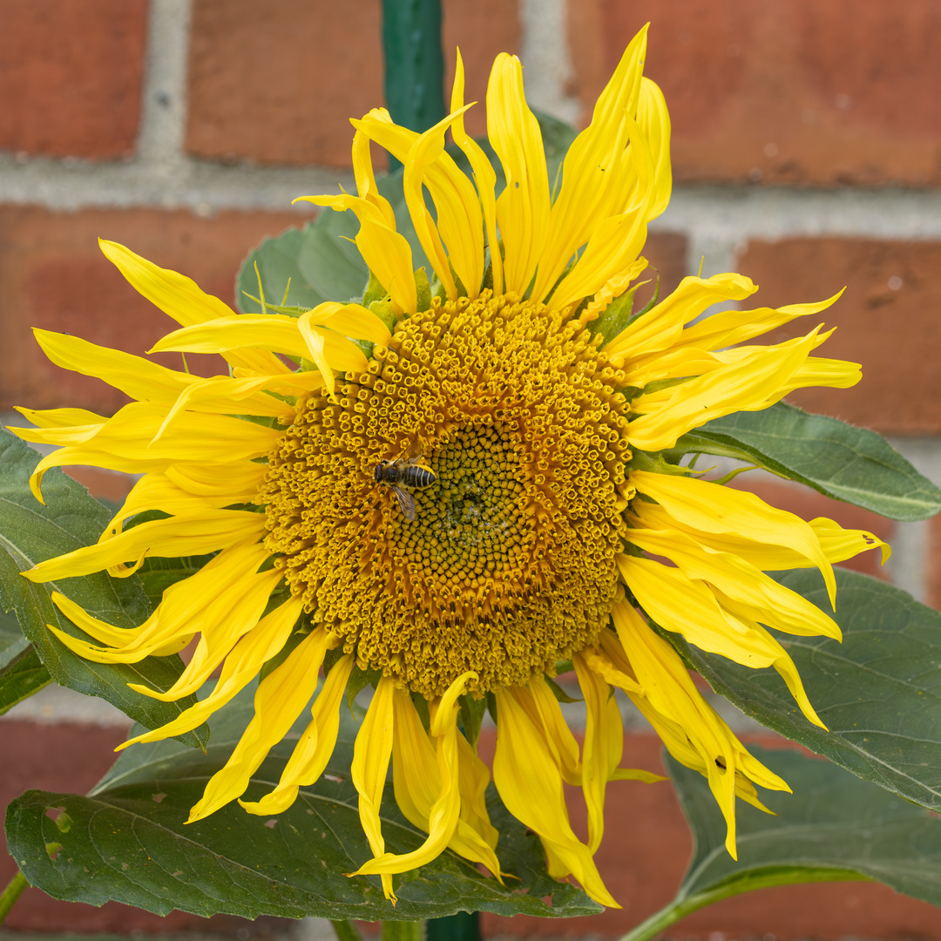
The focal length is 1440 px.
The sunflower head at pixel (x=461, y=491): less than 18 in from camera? Yes
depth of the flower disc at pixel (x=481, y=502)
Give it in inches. Roughly 13.1 in
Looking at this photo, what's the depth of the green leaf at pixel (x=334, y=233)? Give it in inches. Roughly 16.3 in
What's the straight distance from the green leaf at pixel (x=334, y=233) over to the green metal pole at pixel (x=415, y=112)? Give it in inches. Roughly 2.4 in
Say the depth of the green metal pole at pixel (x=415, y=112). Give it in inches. Roughly 14.3 in
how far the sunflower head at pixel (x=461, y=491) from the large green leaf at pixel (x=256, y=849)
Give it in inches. Roughly 3.7 in
